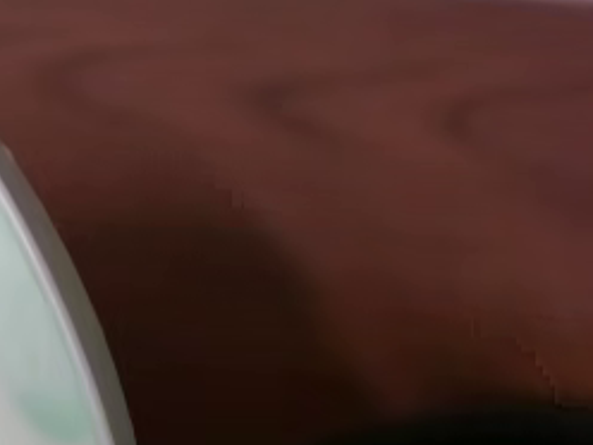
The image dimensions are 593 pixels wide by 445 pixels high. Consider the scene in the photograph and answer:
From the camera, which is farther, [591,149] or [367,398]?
[591,149]

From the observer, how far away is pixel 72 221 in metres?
0.35

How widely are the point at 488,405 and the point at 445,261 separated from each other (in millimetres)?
66

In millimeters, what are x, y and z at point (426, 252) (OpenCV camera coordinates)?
(53, 13, 349)

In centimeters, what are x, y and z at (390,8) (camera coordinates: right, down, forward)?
(4.8, -11.5, 45.0)

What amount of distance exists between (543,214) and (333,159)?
0.304 ft

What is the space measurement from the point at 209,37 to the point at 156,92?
0.163 feet

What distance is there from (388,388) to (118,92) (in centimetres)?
21.0

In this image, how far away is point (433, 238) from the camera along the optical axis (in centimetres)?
35.4

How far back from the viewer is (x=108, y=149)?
0.38 meters

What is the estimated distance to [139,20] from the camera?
17.42 inches

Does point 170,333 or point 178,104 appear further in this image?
point 178,104

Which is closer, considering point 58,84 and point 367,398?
point 367,398

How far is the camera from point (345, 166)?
14.93 inches

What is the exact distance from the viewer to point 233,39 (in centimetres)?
43.4

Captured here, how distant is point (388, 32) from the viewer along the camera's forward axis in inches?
17.22

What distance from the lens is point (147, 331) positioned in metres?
0.32

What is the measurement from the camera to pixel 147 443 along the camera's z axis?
0.938 feet

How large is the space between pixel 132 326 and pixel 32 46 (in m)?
0.20

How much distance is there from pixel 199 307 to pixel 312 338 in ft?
0.16

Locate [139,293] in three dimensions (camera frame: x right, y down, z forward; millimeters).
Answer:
(-67, 30, 330)
